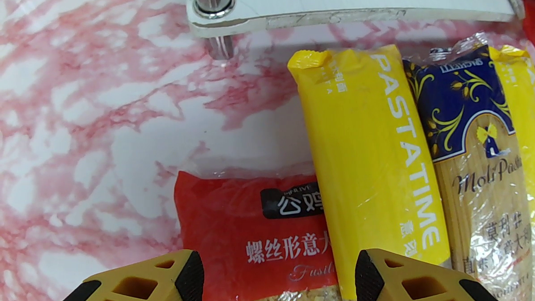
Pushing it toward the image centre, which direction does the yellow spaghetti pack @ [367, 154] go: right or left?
left
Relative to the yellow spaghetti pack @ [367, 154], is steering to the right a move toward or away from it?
toward
